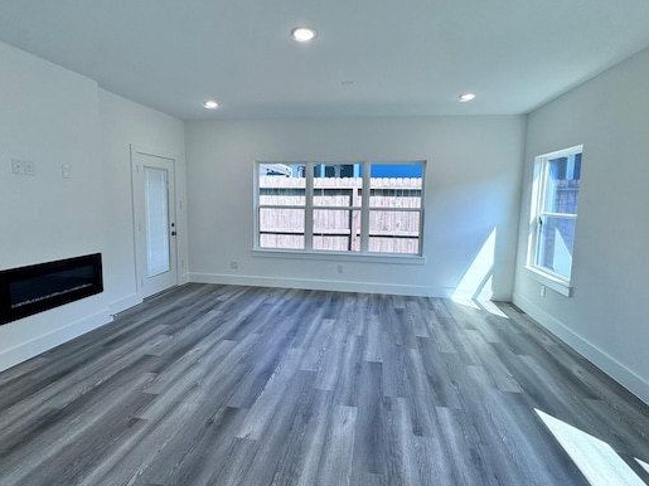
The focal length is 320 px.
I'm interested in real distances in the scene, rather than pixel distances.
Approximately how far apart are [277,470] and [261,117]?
14.5ft

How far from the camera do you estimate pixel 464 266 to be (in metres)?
4.69

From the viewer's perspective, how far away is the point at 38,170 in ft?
9.28

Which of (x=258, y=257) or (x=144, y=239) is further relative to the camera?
(x=258, y=257)

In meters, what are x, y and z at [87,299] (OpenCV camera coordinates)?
(-2.49, 0.58, 3.41)

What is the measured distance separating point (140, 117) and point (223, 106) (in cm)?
108

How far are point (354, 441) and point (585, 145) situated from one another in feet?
11.1

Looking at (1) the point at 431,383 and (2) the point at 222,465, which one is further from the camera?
(1) the point at 431,383

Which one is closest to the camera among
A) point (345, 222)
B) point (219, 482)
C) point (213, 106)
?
point (219, 482)

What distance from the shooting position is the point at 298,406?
225cm

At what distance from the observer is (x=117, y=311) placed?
393 centimetres

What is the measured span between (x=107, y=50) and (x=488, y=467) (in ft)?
12.9

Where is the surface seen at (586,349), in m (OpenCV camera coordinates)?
(2.42, 0.97, 3.00)

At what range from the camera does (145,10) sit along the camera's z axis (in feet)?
6.55

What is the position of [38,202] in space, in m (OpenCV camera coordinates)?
(-2.54, -0.37, 2.85)

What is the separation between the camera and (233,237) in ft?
17.1

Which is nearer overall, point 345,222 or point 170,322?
point 170,322

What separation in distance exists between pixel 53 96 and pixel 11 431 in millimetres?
2717

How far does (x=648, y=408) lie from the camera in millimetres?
2296

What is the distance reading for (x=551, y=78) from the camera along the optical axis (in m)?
3.02

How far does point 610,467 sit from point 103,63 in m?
4.66

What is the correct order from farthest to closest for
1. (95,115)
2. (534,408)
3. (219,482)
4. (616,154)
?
(95,115), (616,154), (534,408), (219,482)

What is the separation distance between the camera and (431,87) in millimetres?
3310
